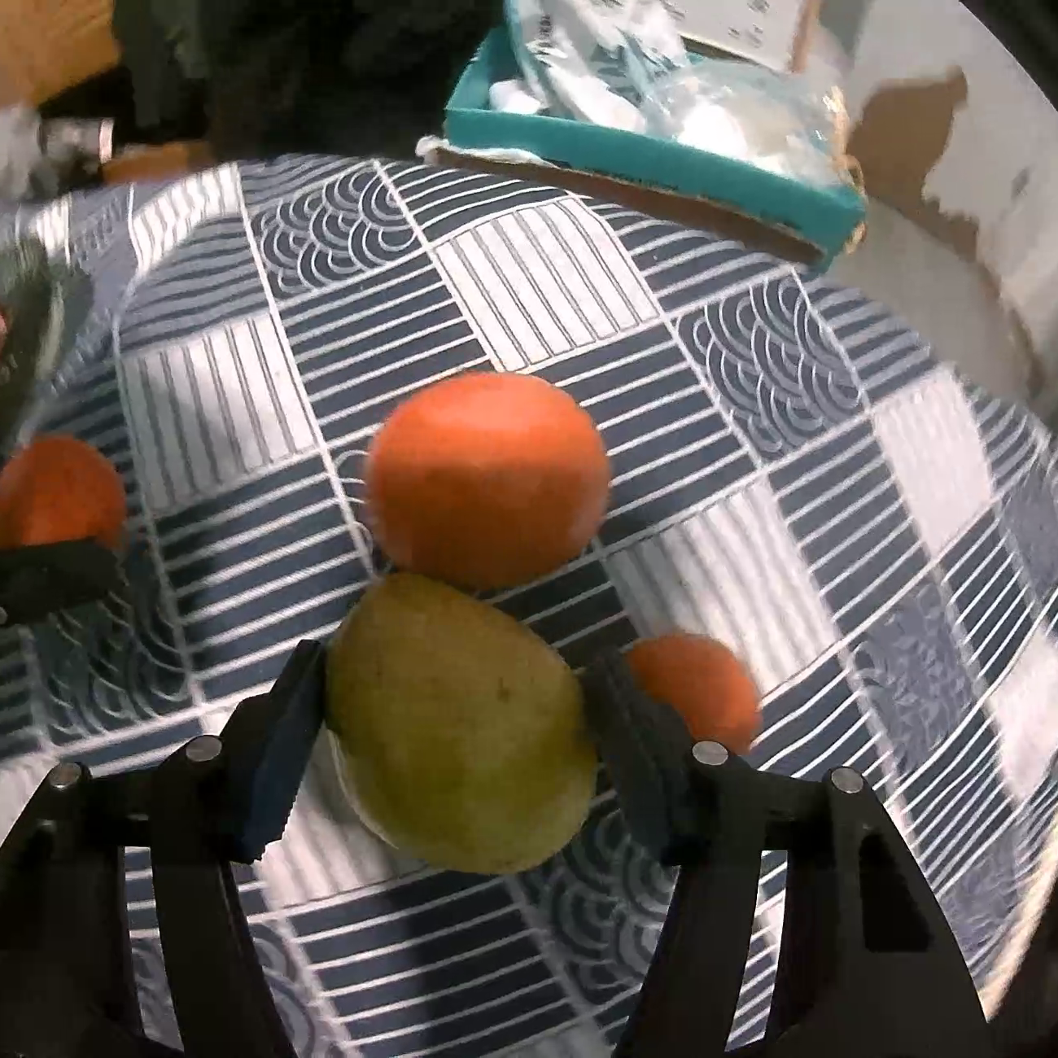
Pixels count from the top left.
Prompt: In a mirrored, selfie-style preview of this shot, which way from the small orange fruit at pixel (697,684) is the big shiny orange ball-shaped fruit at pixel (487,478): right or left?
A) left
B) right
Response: B) right

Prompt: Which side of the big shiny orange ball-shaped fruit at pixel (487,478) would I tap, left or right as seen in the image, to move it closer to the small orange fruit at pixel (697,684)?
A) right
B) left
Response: B) left

